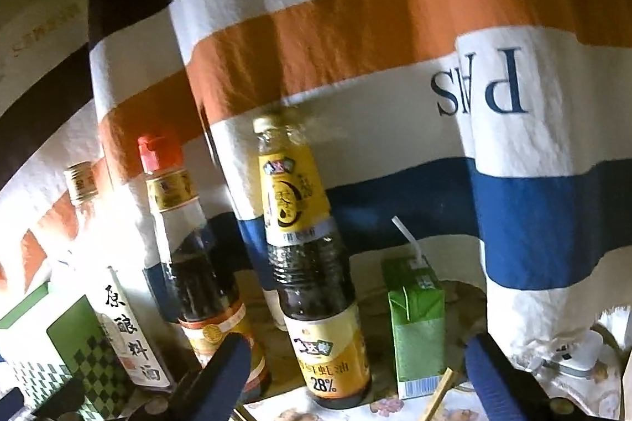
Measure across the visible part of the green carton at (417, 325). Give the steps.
True size ≈ 4.1 cm
Endpoints: (392, 329), (444, 322)
Size in the image = √((444 − 392)² + (329 − 322)²) = 52 px
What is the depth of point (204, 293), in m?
0.26
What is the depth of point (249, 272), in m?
0.31
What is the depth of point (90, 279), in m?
0.25
